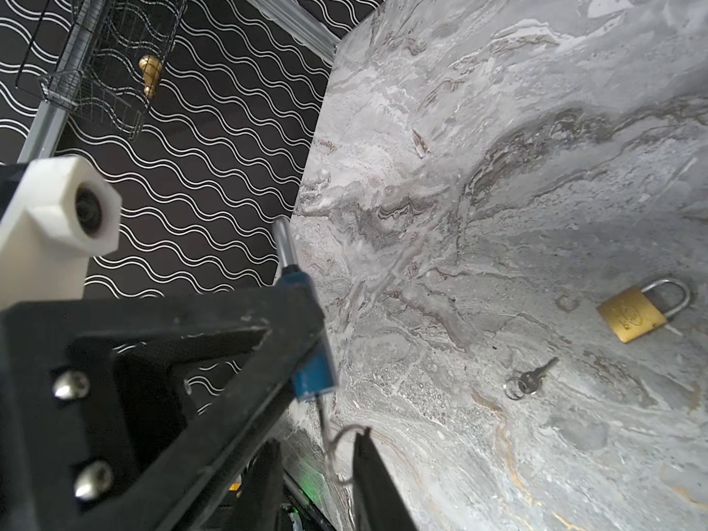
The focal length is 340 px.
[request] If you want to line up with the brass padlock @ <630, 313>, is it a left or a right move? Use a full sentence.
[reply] The lateral correction needed for the brass padlock @ <630, 313> is to the right.
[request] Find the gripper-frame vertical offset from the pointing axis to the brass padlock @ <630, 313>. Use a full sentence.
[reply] In the gripper's own frame, the vertical correction needed to align with the brass padlock @ <630, 313> is 1.2 in down.
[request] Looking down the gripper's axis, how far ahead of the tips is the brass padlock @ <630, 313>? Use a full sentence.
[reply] Depth-wise, along the approach, the brass padlock @ <630, 313> lies in front of the fingers by 4.1 in.
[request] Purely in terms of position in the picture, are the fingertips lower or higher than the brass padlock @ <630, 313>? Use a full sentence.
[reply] The fingertips are lower in the picture.
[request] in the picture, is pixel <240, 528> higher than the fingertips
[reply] No.
